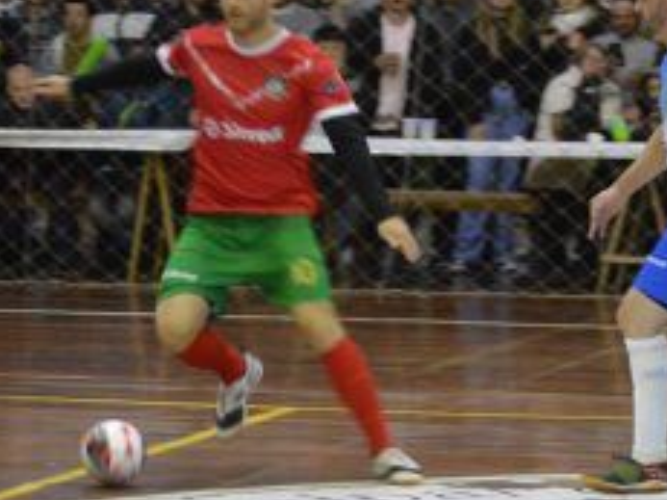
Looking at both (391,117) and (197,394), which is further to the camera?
(391,117)

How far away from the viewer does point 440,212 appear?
15.2 meters

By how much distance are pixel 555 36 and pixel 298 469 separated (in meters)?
7.35

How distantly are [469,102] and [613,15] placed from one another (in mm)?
912

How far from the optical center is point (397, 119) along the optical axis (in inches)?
580

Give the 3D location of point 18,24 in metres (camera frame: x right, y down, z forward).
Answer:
(-1.74, -1.24, 15.67)

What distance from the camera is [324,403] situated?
950cm

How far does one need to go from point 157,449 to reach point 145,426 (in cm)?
64

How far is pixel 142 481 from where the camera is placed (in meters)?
7.48

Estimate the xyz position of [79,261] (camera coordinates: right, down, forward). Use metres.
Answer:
(-1.41, 0.07, 15.73)

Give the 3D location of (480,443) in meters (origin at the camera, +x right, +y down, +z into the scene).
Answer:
(0.44, 0.57, 8.29)

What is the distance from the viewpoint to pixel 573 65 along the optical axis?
14.6 meters

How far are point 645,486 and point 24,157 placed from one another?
8.92m

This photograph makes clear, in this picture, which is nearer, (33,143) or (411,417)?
(411,417)

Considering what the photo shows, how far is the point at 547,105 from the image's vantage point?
14.5m

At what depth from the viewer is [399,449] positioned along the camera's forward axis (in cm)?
770

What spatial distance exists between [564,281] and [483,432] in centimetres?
645

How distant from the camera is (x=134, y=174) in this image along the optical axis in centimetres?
1557

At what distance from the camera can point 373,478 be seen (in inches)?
292

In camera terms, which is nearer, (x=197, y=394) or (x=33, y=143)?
(x=197, y=394)

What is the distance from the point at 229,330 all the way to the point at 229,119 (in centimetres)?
475

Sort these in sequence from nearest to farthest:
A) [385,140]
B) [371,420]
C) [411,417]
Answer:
[371,420] → [411,417] → [385,140]

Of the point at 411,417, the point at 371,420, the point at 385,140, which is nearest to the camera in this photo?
the point at 371,420
